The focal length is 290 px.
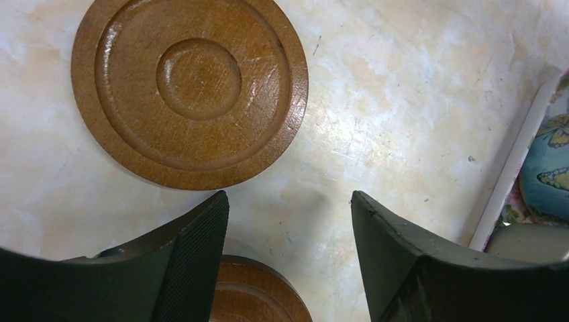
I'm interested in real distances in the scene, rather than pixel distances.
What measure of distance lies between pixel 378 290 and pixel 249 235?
7.6 centimetres

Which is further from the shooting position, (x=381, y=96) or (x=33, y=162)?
(x=381, y=96)

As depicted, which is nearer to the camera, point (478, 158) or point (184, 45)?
point (184, 45)

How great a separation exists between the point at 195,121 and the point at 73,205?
7.0 centimetres

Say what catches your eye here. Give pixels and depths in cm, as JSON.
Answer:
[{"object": "coaster", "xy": [190, 87], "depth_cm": 14.5}]

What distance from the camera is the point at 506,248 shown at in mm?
169

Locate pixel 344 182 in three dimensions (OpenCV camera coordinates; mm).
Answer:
(33, 12, 171)

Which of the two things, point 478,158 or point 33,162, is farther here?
point 478,158

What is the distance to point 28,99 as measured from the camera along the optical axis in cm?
13.1

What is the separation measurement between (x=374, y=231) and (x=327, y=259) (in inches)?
2.75

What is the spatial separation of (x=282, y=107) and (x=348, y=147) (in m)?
0.047

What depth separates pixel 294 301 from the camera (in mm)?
157

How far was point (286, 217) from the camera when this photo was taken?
0.163 metres

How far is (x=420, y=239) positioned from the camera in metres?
0.086

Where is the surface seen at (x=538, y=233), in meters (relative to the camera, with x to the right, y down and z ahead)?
(0.142, 0.041, 0.163)

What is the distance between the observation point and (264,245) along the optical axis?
6.31 inches

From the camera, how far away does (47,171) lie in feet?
0.438

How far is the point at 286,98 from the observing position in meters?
0.155
